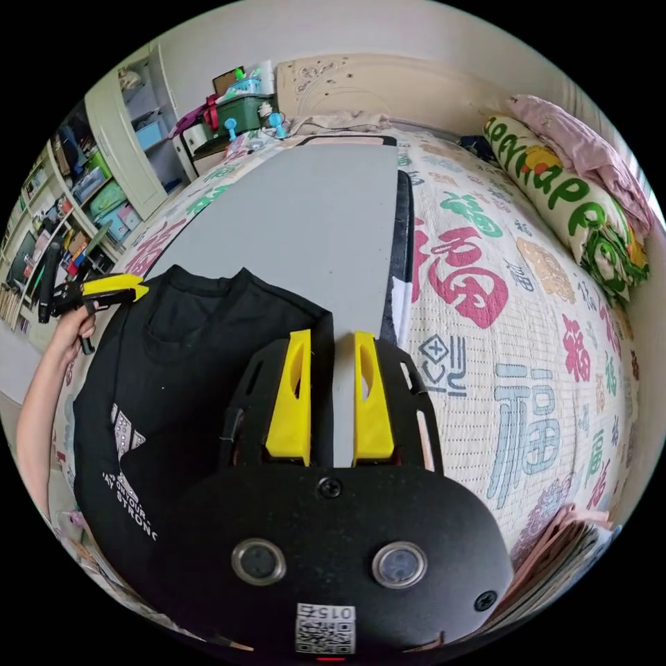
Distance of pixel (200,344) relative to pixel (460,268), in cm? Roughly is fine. Somewhere around 49 cm.
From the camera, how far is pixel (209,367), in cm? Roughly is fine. Its depth is about 26 cm.
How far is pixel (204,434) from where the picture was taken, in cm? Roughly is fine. It's roughly 22 cm from the lens.
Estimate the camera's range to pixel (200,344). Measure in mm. Maybe 271 mm.
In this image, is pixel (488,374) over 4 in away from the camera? Yes.
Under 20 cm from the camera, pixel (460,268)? No.
